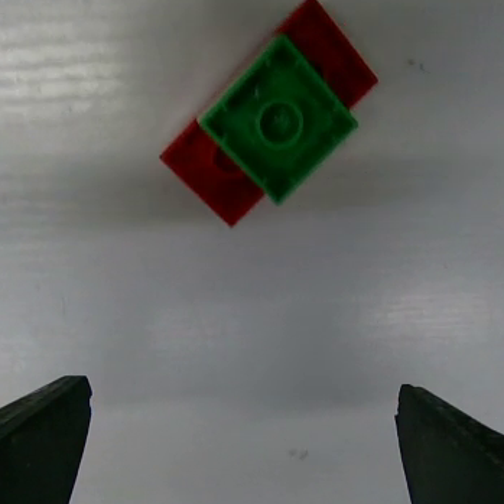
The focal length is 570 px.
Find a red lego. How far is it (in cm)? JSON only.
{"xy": [221, 182], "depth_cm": 17.6}
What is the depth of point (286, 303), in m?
0.220
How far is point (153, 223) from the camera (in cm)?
19.9
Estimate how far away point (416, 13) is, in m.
0.184
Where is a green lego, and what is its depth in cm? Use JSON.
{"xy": [277, 117], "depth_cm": 15.5}
